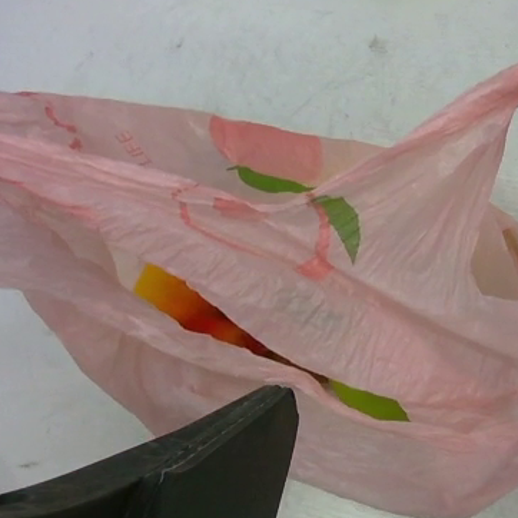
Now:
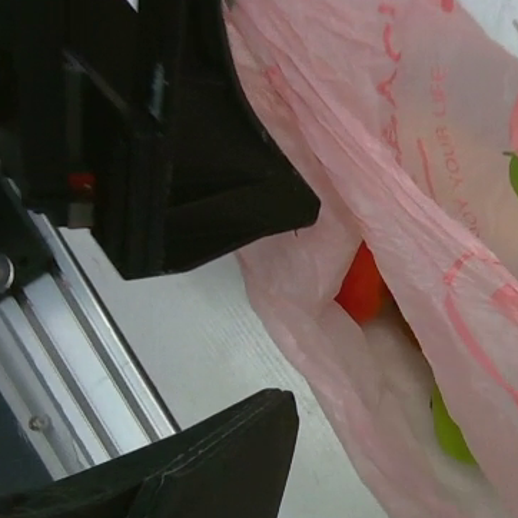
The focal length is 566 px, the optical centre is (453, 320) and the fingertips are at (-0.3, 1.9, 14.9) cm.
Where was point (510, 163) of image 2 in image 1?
[238, 173]
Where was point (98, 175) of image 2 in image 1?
out of view
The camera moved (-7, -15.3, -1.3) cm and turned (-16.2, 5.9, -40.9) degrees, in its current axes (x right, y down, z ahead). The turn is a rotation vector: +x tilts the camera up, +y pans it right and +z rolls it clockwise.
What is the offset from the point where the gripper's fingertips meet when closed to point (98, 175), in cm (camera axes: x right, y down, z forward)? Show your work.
Same point in image 1: out of view, so can't triangulate
Depth ≈ 16.8 cm
Right of the camera ≈ -10.7 cm
Down from the camera ≈ -4.4 cm
Offset = (right, down, depth) − fingertips = (-10.7, -4.4, 16.8) − (-0.3, 1.9, 14.9) = (-10.4, -6.3, 1.9) cm
Is that point where the fingertips would close? no
